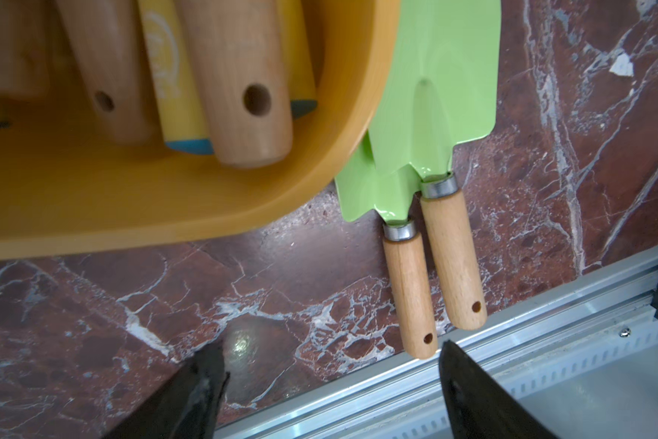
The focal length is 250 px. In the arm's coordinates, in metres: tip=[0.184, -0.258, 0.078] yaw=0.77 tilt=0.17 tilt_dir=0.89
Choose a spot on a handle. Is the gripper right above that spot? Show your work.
Handle: at (230, 24)
Where the gripper would land: (311, 249)
Error right in the image: about -0.021 m
Error up in the image: about 0.098 m
Image right, in the arm's axes = (cos(yaw), sin(yaw)) = (cos(0.77), sin(0.77)) = (0.718, 0.696)
Image up, in the arm's axes = (-sin(yaw), cos(yaw)) = (-0.696, 0.718)
Move = error right * image right + error up * image up = -0.021 * (0.718, 0.696) + 0.098 * (-0.696, 0.718) = (-0.083, 0.056) m
New position = tip + move = (0.184, -0.258) + (-0.083, 0.056) = (0.101, -0.202) m
Length of the move = sqrt((-0.083)^2 + 0.056^2) = 0.100 m
Lined up (within 0.02 m)? 0.100 >= 0.02, so no
